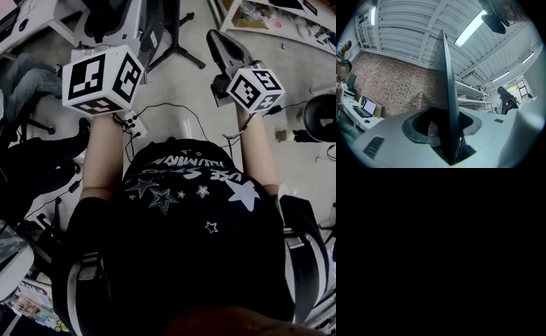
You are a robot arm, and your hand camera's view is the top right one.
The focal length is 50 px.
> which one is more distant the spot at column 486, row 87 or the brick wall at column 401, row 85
The spot at column 486, row 87
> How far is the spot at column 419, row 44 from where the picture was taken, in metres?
~1.292 metres
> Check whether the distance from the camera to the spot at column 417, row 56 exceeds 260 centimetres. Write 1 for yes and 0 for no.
0
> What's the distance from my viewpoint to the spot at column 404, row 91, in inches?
~44.2 inches
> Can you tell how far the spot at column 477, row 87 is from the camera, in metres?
~2.932 metres
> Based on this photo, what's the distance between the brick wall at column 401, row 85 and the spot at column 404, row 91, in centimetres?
~18.6 centimetres
